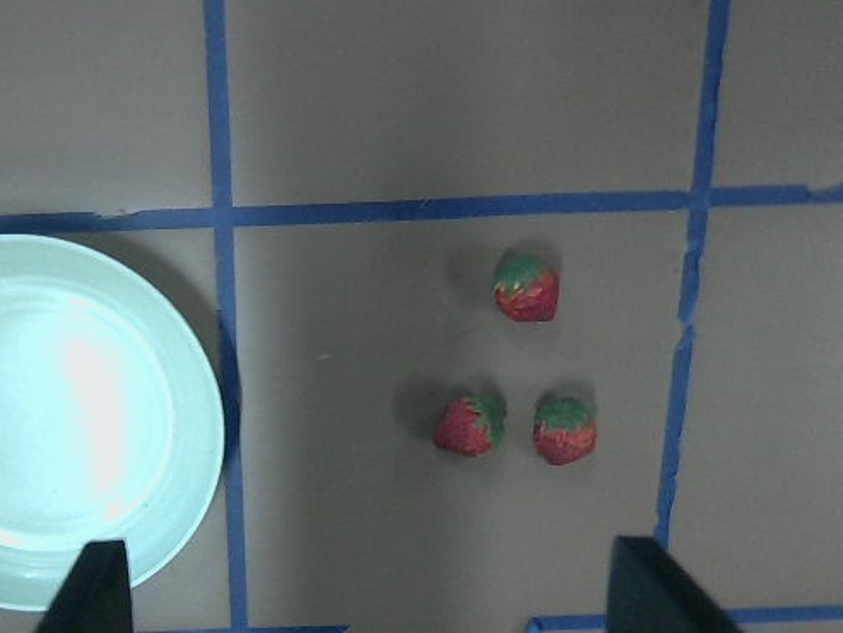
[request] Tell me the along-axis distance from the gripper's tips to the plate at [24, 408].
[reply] 24.9 cm
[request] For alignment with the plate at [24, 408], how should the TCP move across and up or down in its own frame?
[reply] 16.4 cm left; 3.3 cm down
